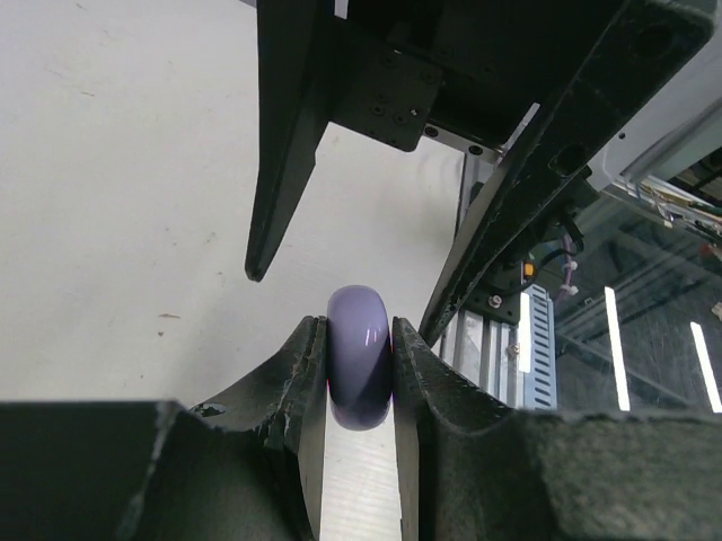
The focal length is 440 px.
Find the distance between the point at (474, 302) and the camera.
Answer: 18.2 inches
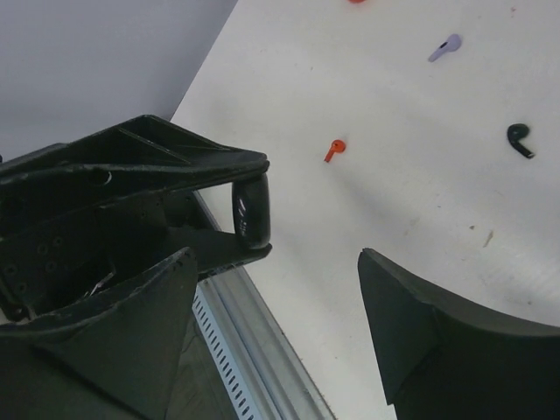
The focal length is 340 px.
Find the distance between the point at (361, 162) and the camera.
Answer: 15.4 inches
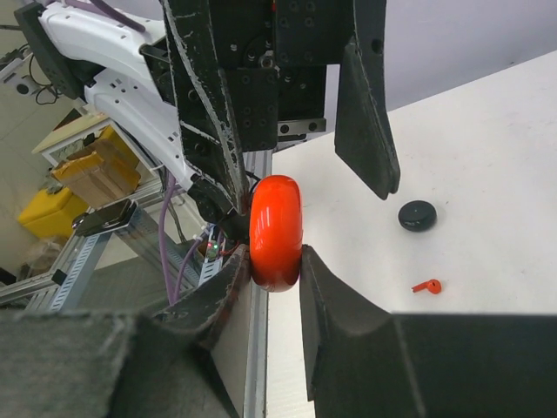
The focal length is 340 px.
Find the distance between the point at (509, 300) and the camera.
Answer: 13.8 inches
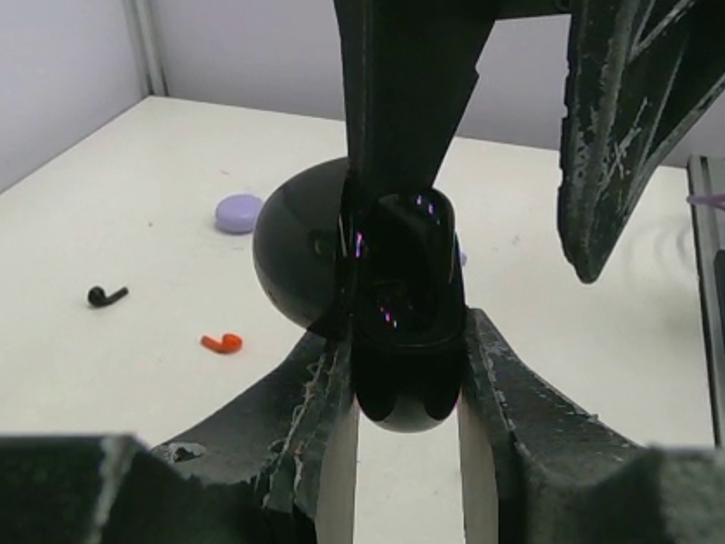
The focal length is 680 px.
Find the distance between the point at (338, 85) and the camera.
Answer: 34.9 inches
